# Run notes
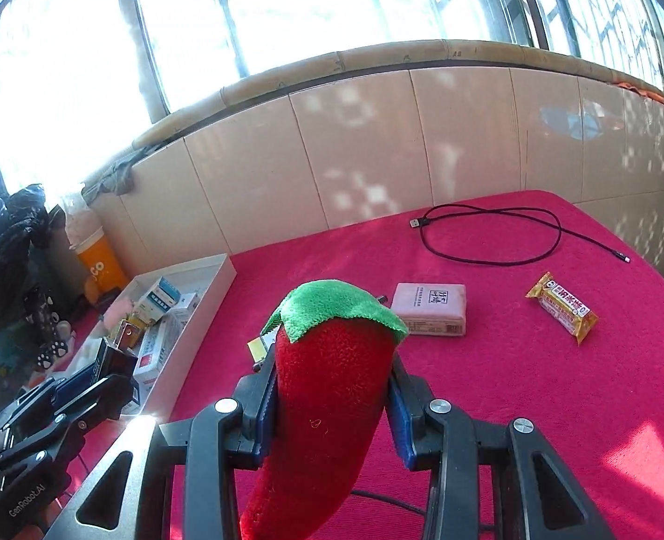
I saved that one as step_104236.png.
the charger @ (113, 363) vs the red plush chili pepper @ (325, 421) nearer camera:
the red plush chili pepper
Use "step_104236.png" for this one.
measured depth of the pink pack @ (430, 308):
254 mm
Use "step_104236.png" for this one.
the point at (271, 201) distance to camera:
490 mm
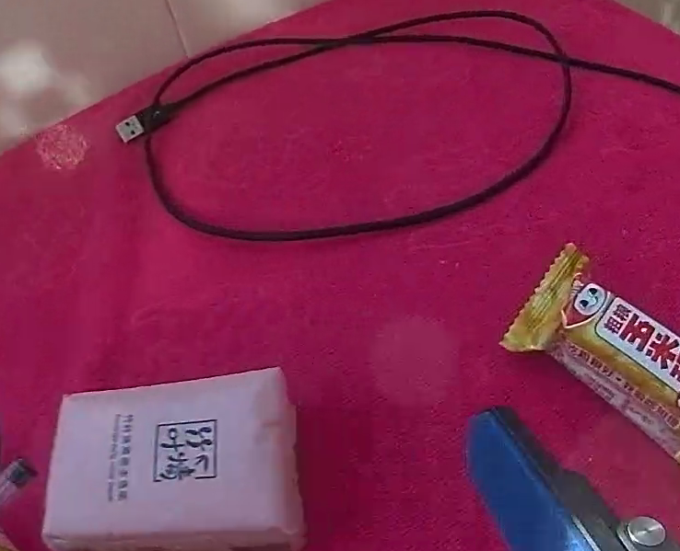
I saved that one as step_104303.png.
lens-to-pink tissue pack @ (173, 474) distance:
142 mm
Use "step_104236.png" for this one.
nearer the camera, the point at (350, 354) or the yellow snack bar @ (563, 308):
the point at (350, 354)
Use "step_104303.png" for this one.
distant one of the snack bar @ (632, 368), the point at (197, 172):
the point at (197, 172)
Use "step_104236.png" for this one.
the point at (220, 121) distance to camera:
411 mm
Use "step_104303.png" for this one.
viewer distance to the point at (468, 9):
325 mm
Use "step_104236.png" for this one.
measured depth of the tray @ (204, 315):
361 mm
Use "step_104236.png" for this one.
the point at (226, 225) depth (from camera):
513 mm
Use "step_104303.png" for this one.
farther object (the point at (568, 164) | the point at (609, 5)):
the point at (609, 5)
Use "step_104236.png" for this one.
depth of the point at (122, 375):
117 mm
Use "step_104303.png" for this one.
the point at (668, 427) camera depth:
145 mm
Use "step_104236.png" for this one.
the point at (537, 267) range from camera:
287 mm
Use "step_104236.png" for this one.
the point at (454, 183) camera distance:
469 mm
